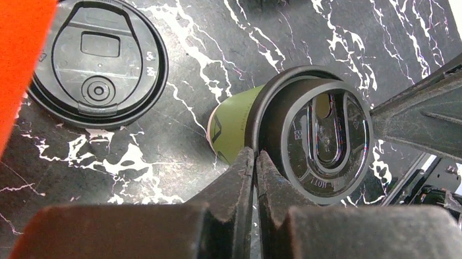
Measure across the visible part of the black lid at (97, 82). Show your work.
Physical span ~ 8.3 cm
Endpoints: (83, 127), (124, 2)
Span in the image = sqrt((124 - 83)**2 + (127 - 2)**2) = 132 px
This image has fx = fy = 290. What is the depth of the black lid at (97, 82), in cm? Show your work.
Depth = focal length * physical span / span in the image = 290 * 8.3 / 132 = 18.2 cm
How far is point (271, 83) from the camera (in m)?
0.164
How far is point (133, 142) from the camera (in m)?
0.221
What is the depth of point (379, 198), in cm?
36.9
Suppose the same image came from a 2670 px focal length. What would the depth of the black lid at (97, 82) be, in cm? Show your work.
Depth = focal length * physical span / span in the image = 2670 * 8.3 / 132 = 167.9 cm
